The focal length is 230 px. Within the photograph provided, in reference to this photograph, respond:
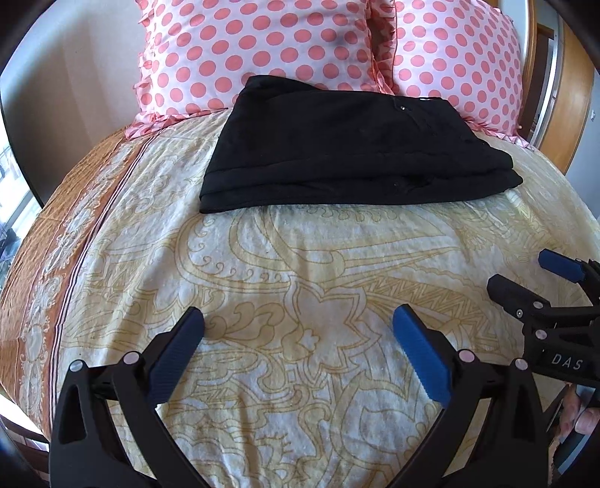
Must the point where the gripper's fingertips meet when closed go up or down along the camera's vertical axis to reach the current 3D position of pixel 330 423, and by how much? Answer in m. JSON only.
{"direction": "down", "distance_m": 0.046}

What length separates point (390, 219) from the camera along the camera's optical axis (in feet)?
0.524

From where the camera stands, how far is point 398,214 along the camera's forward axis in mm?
163

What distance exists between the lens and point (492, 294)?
4.29 inches

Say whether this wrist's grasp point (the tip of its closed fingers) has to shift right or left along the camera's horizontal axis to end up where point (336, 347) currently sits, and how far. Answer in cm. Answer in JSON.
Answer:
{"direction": "right", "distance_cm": 1.9}

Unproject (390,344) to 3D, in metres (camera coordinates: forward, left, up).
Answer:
(0.105, -0.047, -0.050)

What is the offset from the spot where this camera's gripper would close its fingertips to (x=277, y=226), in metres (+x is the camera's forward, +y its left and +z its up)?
(0.028, 0.015, 0.049)

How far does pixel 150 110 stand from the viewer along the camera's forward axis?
33.2 cm

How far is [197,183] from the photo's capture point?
19.3 centimetres

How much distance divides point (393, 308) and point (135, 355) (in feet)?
0.413

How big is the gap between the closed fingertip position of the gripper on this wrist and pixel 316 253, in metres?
0.035

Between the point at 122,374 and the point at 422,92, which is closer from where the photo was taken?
the point at 122,374

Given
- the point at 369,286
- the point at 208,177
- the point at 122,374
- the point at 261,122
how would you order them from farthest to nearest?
1. the point at 261,122
2. the point at 208,177
3. the point at 369,286
4. the point at 122,374

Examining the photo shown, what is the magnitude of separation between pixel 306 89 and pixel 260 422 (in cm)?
38.4

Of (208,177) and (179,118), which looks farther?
(179,118)

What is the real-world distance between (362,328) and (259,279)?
0.064m

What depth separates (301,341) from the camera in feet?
0.357

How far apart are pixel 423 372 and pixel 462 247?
0.110m

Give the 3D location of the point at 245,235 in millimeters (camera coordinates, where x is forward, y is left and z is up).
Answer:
(154, 37, 8)

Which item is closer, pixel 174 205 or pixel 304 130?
pixel 174 205

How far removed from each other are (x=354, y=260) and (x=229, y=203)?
0.098 m

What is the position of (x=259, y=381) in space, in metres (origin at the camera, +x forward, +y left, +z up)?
(0.096, 0.019, -0.064)

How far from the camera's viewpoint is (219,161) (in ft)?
0.588

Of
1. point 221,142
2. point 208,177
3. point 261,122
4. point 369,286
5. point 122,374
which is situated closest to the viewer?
point 122,374

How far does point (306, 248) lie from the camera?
0.146 m

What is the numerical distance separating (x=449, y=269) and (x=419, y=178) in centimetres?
8.0

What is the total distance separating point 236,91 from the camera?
30.9 cm
